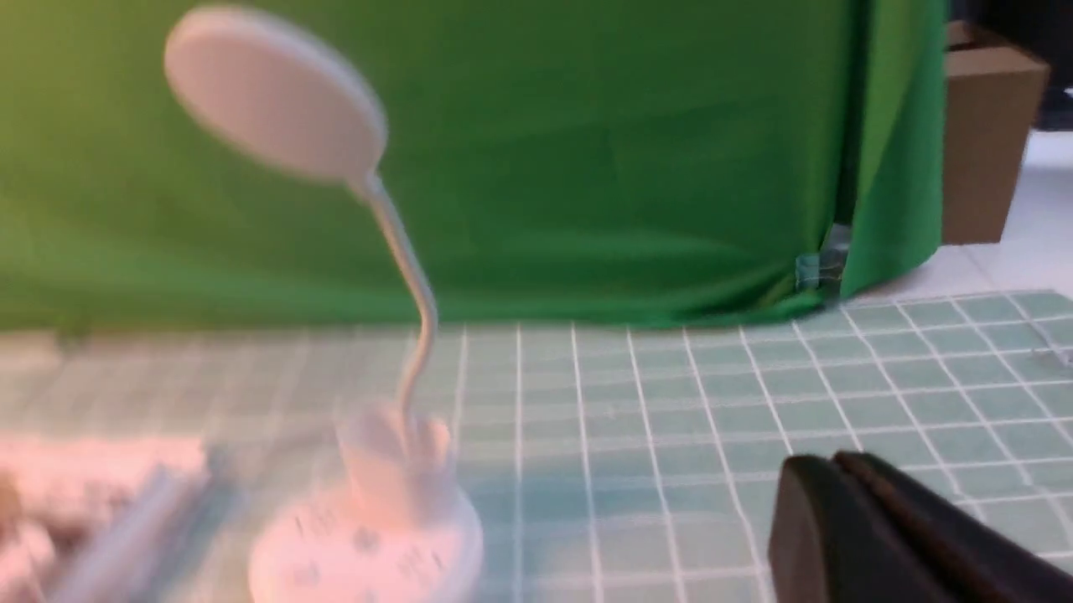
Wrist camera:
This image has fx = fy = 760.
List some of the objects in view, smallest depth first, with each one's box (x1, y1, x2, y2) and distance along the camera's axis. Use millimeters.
white desk lamp: [164, 8, 483, 603], 447 mm
green cloth: [0, 0, 943, 329], 604 mm
brown cardboard box: [943, 22, 1049, 245], 674 mm

